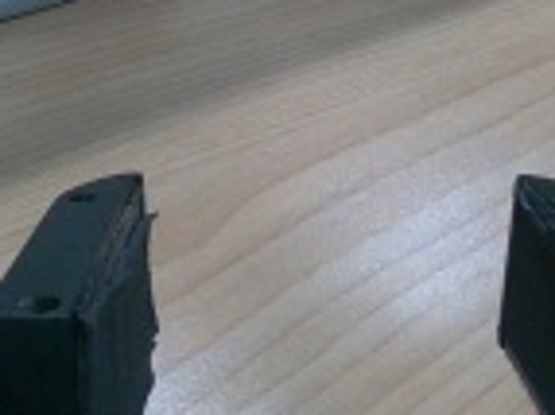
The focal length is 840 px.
1. How far does the point at 428,378 lie from the point of view of this shot? Answer in mm.
168
2. Taking the point at 110,343 as the reference, how far behind it is the point at 370,323 in depth? Answer in mm.
87
3. Of the point at 95,401 and the point at 149,98, which has the smaller depth?
point at 95,401
4. Determine whether the point at 475,397 is positioned at a distance of less than 310 mm from the camera.
yes
5. Estimate the distance between the camera and the point at 227,362. Answer in mm.
161
6. What's the 3D distance the point at 428,378 to the point at 370,323? Answer in mm.
16
7. From the point at 149,98, how far is the point at 475,397? Answer in mm.
99
